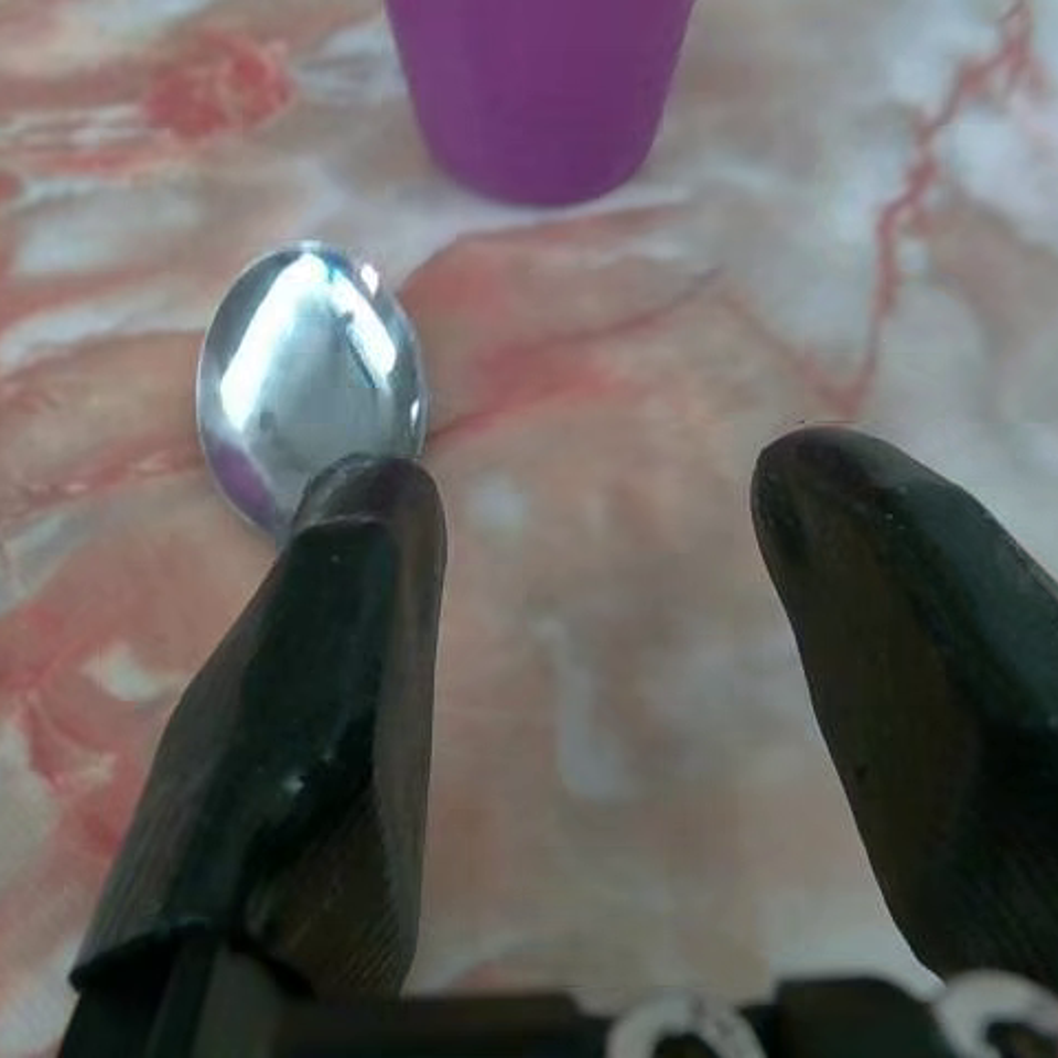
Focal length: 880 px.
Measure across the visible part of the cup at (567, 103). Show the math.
Actual size ≈ 5.2 cm
Endpoints: (413, 103), (664, 103)
Size in pixels = 664 − 413 = 251 px
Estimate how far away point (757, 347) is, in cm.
18.0
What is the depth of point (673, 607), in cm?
15.0
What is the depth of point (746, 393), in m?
0.174
